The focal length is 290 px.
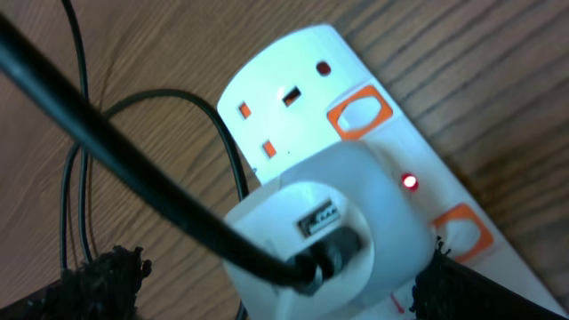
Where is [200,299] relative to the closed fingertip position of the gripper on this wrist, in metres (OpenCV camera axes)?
(-0.052, 0.056, 0.090)

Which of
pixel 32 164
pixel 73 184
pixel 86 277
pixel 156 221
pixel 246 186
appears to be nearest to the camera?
pixel 86 277

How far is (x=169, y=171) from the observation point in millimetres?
194

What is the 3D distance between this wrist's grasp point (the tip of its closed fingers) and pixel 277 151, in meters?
0.05

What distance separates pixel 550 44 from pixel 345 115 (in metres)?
0.07

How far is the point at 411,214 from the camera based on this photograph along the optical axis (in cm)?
7.5

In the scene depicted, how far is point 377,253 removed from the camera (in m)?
0.07

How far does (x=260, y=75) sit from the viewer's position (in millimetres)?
128

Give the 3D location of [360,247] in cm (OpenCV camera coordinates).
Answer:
(2.0, 2.3, 7.5)

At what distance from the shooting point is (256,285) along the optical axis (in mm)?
97

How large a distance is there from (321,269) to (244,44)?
137 millimetres

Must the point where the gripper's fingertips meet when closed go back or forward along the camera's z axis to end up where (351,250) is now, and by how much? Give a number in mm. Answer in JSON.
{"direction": "back", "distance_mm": 24}

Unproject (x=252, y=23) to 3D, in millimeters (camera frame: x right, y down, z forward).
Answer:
(-17, -75, 159)

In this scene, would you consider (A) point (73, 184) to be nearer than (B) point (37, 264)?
Yes

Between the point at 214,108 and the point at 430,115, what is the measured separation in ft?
0.38

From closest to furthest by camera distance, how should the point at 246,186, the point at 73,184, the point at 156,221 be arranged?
the point at 246,186 → the point at 156,221 → the point at 73,184

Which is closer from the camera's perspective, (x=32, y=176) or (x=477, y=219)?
(x=477, y=219)

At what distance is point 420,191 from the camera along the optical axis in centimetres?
10.2

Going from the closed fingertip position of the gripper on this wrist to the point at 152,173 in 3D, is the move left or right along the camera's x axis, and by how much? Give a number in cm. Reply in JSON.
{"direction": "left", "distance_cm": 1.7}

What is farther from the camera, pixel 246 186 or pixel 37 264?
pixel 37 264

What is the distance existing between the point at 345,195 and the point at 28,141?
0.35 m

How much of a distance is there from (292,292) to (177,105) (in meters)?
0.14

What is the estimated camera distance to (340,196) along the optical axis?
0.256ft

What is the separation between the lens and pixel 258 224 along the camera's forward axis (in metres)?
0.09

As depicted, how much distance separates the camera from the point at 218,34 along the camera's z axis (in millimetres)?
171

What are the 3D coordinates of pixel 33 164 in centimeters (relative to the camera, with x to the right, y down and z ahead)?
(-24.9, 0.5, 28.6)

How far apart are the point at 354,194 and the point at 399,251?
0.02 metres
